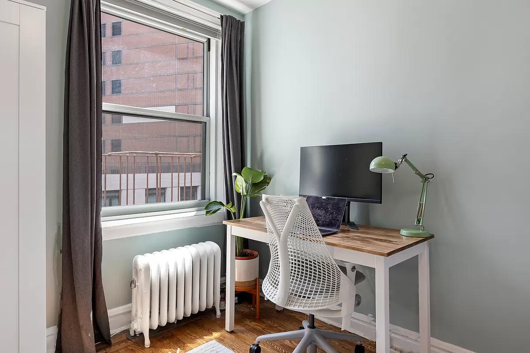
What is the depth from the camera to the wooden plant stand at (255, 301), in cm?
250.2
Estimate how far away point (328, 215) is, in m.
2.018
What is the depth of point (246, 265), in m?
2.492
